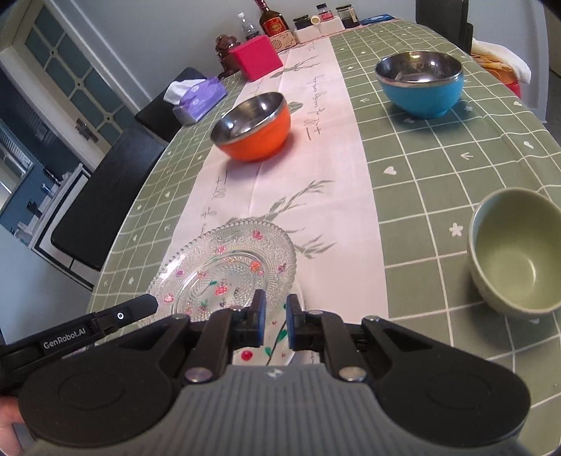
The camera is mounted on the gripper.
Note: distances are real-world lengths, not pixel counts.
- d(pixel <266, 66>, pixel <62, 131>): 170 cm.
- pixel <345, 233> distance to camera: 25 cm.
- pixel <62, 131> distance from viewpoint: 134 cm.
- Distance (pixel <222, 220>, pixel <294, 108>): 27 cm.
- distance camera to pixel <222, 220>: 35 cm.
- sensor-to-pixel <208, 76> distance: 104 cm.
- pixel <294, 108> camera distance: 46 cm.
- pixel <65, 159> distance from viewpoint: 154 cm.
